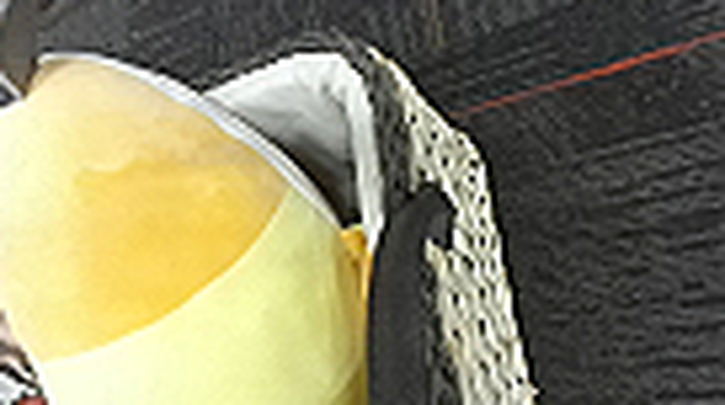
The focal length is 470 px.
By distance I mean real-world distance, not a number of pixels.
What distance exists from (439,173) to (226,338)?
122 mm

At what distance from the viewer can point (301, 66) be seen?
0.192 meters

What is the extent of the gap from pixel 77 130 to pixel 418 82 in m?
0.256

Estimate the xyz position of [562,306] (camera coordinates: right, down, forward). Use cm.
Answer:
(12.5, 6.5, 29.2)

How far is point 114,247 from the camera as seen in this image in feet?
0.518

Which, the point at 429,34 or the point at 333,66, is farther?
the point at 429,34

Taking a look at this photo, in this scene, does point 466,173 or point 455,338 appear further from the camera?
point 466,173

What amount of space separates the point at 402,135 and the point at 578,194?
17.0 cm

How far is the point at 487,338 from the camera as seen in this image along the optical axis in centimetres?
23.1

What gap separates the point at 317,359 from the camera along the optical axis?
0.611 feet

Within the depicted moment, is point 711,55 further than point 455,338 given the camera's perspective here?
Yes

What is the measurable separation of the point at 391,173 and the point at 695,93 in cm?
21.9

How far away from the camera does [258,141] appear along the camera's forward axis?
19.7 centimetres

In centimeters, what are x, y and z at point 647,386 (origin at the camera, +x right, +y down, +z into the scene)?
(16.4, 10.6, 26.7)

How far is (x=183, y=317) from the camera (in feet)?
0.543

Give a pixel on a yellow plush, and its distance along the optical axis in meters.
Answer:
(167,263), 0.163 meters

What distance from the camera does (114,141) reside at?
15.7cm

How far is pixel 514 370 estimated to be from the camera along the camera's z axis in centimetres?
26.4
